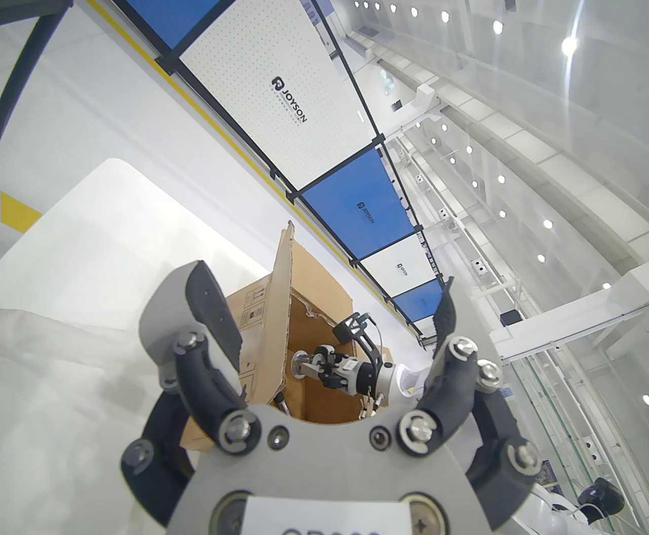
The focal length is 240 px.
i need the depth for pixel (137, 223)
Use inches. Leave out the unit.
16.2

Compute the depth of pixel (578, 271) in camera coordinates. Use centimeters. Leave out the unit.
488.3

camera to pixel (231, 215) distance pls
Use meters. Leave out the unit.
1.684

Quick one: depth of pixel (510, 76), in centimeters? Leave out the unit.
462.8

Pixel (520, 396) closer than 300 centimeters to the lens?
no

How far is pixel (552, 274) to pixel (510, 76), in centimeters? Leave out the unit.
452.5

